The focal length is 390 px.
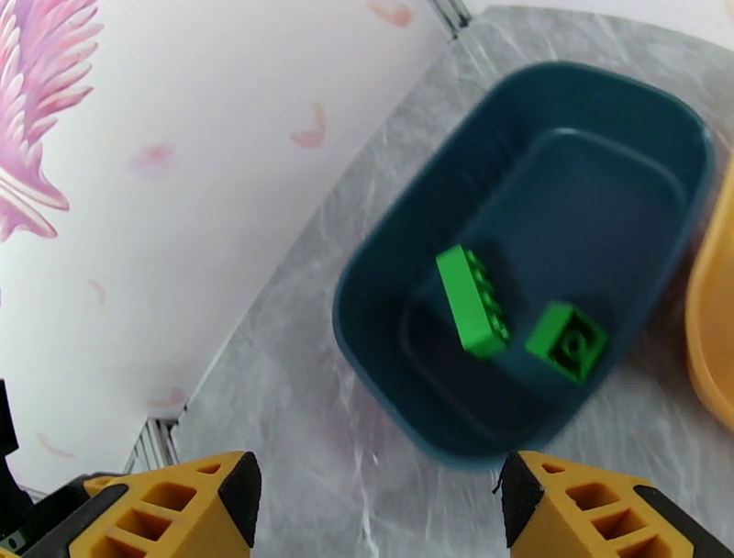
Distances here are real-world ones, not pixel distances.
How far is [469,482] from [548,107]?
0.26 meters

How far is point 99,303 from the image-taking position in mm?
370

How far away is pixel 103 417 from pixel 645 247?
0.65 metres

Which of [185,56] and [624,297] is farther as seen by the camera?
[185,56]

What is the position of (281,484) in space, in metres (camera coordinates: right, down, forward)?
(-0.080, 0.172, 0.288)

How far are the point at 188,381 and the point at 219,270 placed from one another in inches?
6.97

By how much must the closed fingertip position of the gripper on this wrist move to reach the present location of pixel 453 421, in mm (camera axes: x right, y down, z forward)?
(44, 35, 128)

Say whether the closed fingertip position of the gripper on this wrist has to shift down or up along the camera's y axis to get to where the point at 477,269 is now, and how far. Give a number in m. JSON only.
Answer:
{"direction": "up", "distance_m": 0.056}

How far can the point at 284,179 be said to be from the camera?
1.460ft

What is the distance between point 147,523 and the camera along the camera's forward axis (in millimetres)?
53

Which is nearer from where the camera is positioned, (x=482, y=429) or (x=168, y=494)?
(x=168, y=494)

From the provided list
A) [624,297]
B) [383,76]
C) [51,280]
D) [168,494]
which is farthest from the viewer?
[383,76]

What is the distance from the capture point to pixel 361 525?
9.22 inches

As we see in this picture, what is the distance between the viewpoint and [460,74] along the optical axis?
36.4 cm

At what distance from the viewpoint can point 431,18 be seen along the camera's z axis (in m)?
0.44

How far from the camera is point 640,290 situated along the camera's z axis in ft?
0.62

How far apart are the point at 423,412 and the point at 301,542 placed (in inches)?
6.69

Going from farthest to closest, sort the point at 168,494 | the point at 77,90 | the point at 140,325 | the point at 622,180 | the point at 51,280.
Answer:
the point at 140,325
the point at 51,280
the point at 77,90
the point at 622,180
the point at 168,494

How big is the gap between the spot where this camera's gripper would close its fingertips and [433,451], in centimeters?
8.4

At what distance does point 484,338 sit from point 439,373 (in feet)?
0.17

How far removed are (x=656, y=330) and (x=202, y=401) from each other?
0.44 m

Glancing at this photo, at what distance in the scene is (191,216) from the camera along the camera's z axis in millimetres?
398

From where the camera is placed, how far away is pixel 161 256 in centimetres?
39.7

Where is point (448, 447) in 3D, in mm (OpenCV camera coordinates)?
(35, 81, 174)

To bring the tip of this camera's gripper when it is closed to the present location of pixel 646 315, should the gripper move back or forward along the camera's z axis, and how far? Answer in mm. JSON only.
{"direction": "forward", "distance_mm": 42}

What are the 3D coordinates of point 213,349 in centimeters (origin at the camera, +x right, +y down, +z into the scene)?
(-22.2, 9.2, 49.0)

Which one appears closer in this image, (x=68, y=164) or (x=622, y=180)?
(x=622, y=180)
